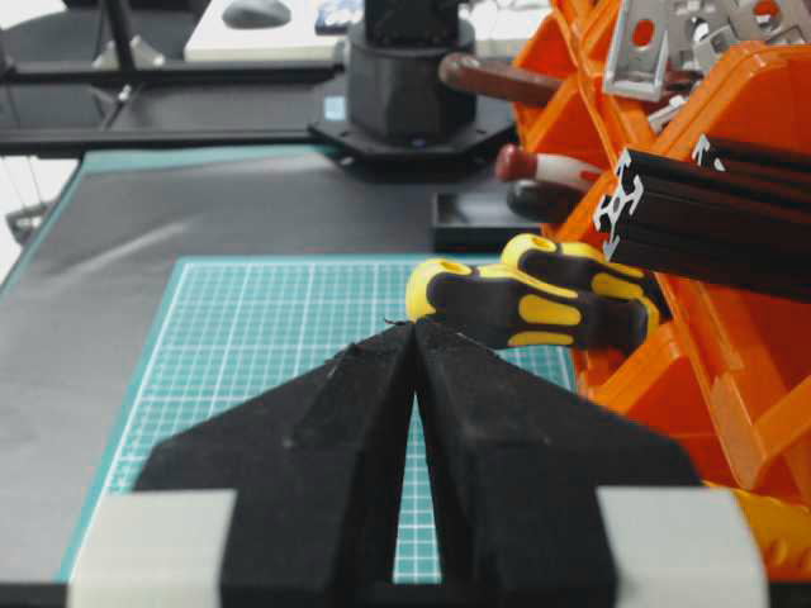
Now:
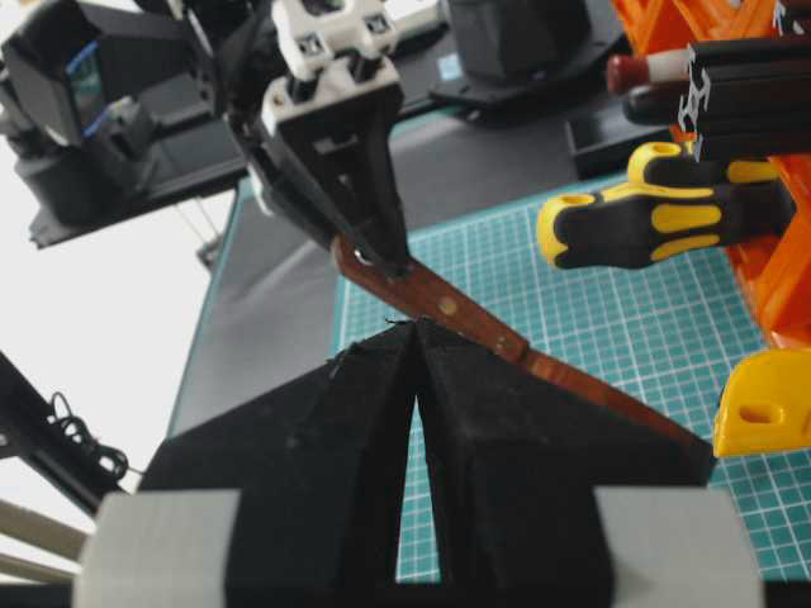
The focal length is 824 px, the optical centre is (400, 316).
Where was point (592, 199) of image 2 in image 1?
[468, 271]
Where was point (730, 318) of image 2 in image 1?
hidden
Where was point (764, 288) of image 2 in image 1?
[594, 398]
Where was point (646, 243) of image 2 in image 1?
[508, 327]
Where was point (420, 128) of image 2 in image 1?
[290, 157]
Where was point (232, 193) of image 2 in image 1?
[75, 163]
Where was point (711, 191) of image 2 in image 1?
[576, 295]
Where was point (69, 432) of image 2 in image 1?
out of view
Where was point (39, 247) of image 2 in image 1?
out of view
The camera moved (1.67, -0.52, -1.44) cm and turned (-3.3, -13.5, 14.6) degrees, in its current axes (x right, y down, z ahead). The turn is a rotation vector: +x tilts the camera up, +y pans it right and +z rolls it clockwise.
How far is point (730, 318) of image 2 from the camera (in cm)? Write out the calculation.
Match in image 1: hidden, so can't triangulate
Depth ≈ 45.4 cm
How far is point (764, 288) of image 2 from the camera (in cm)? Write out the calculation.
Match in image 1: (594, 398)
Lens distortion: small
Corrected for the turn = (594, 398) rotated by (3.3, 13.5, -14.6) degrees = (822, 274)
Shift in x = 822 - 764 = 58 px
Pixels from centre = 822 - 400 = 422 px
Depth = (focal length * move right - pixels from centre * move ahead) / shift = (824 * 1.67 - 422 * (-1.44)) / 58 = (1376.08 - (-607.68)) / 58 = 1983.76 / 58 = 34.2 cm
